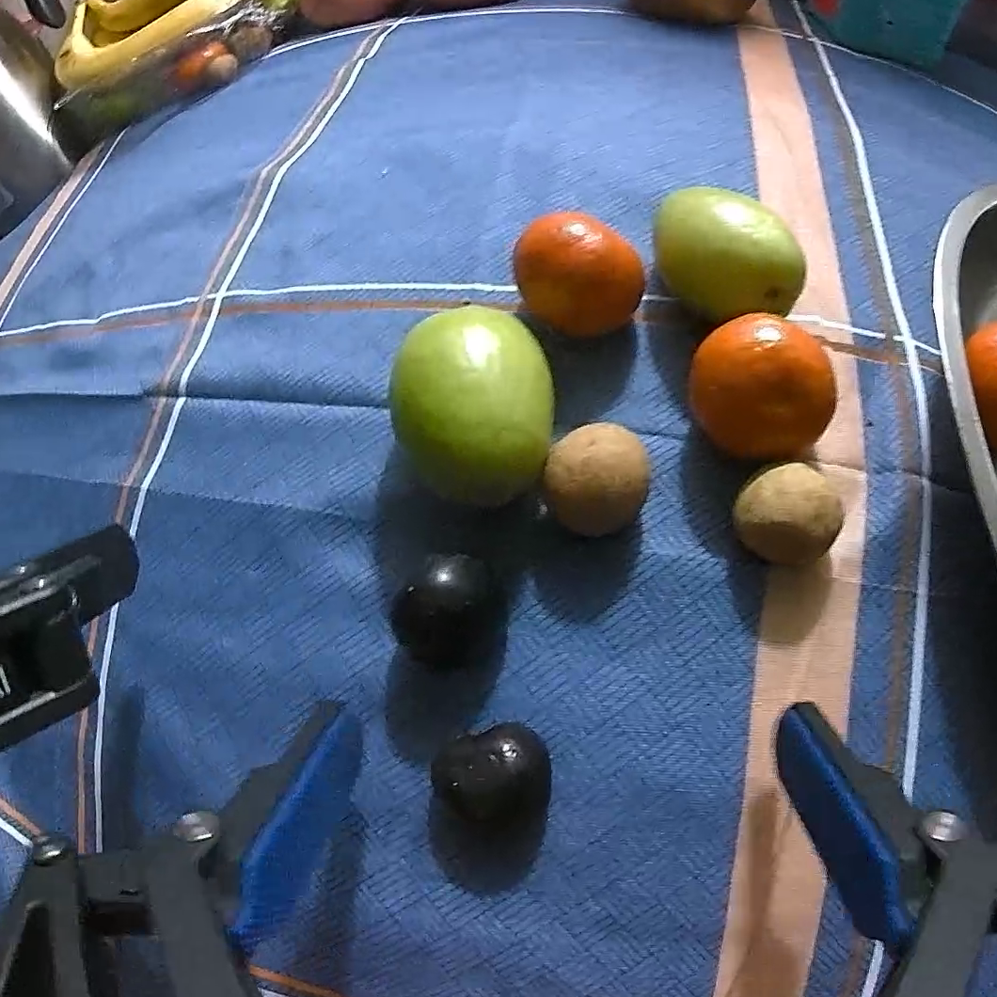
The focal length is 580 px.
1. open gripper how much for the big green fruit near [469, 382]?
approximately 3.7 cm
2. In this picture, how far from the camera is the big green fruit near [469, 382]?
approximately 11.7 cm
